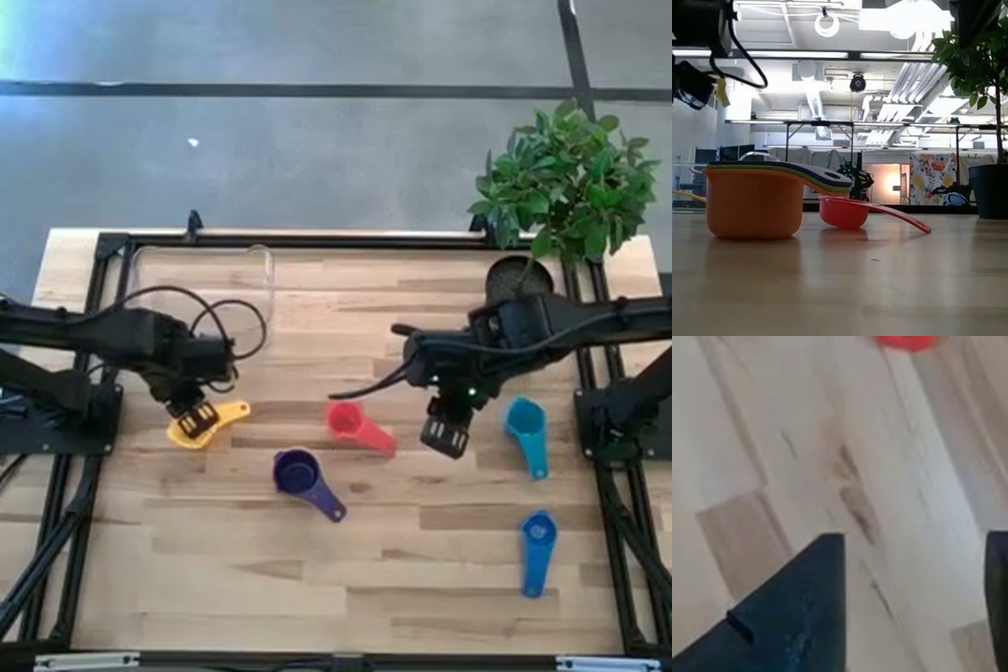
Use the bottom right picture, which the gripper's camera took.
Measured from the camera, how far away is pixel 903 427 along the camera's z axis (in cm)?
31.6

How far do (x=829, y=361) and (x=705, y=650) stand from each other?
263mm

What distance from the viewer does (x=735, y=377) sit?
12.85 inches

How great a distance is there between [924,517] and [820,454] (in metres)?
0.060

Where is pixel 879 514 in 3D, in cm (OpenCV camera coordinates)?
(2.0, 0.5, 32.8)

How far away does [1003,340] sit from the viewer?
0.299 m

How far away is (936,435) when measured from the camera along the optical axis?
0.315m

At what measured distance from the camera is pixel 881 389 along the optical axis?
0.314m

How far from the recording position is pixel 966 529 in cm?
32.2

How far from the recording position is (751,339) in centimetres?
32.0

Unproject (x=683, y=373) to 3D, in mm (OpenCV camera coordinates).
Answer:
(-79, -67, 331)

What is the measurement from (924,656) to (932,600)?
0.031 metres

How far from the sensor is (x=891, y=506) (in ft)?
1.070

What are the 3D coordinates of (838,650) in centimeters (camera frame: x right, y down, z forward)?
(0.0, 2.0, 9.2)

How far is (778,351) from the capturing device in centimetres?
31.9
